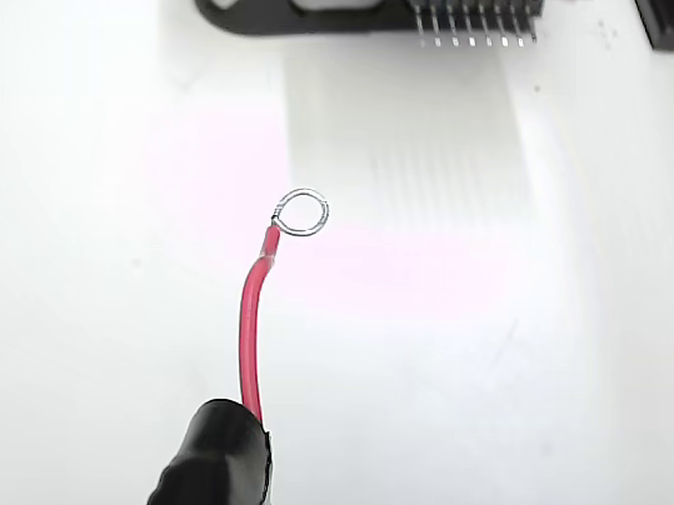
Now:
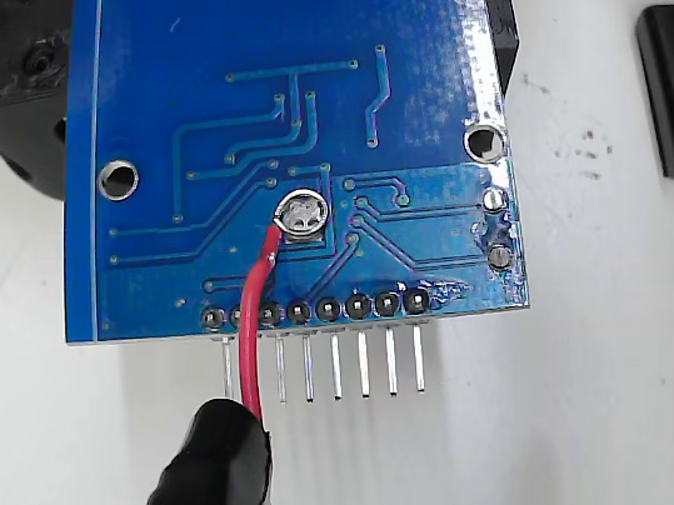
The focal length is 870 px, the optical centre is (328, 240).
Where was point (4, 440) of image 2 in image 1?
[177, 184]
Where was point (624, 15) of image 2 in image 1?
out of view
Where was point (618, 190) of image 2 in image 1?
[621, 54]
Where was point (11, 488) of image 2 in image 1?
[179, 217]
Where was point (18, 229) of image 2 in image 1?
[203, 52]
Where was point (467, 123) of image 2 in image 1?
out of view
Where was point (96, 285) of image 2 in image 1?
out of view
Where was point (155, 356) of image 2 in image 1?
[311, 126]
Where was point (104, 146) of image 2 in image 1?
out of view
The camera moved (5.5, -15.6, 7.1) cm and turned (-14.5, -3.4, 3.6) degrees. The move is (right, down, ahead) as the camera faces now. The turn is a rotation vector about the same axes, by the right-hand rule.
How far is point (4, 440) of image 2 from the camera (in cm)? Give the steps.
In image 1: (177, 184)
Lens distortion: too large to triangulate
Depth by eye ~ 23.2 cm
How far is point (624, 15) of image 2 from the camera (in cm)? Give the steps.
In image 1: out of view, so can't triangulate
Depth by eye ~ 24.4 cm
